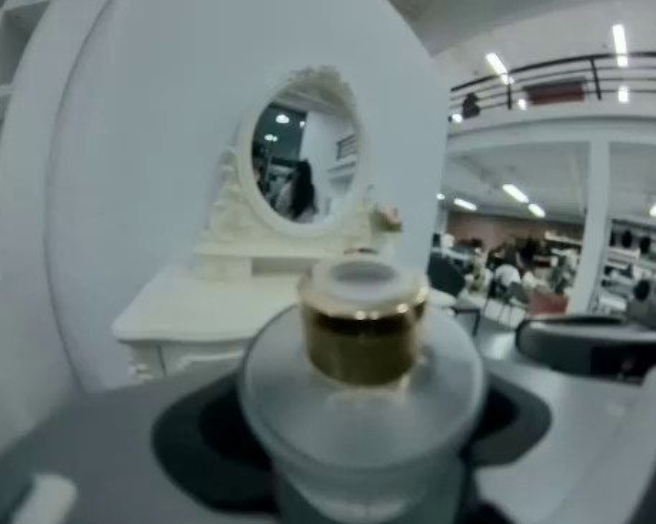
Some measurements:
The direct distance between the surface at <495, 123> and the surface at <340, 197> works out to 299.7 cm.
The direct distance between the surface at <455, 136> and the surface at <196, 80> works out to 366.4 cm.
The direct distance between the surface at <313, 170> and the surface at <369, 217> works out to 31.8 cm.
From where the picture was taken, the surface at <196, 80> is about 56.4 cm away.
From where the picture was taken, the surface at <455, 136> is about 280.1 cm away.
In camera coordinates, the surface at <369, 217> has a depth of 93.6 cm.
Looking through the camera, the surface at <495, 123> is about 209.4 cm away.
The depth of the surface at <313, 170> is 83.2 cm.
